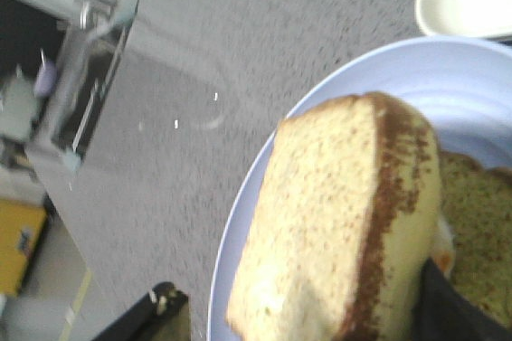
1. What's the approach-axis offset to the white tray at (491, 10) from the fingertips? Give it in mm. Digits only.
126
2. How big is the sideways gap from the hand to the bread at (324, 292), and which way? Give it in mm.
7 to the right
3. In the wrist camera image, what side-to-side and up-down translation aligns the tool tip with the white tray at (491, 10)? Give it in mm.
91 to the right; 75 up
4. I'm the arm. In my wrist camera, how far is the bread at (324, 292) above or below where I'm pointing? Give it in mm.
5 up
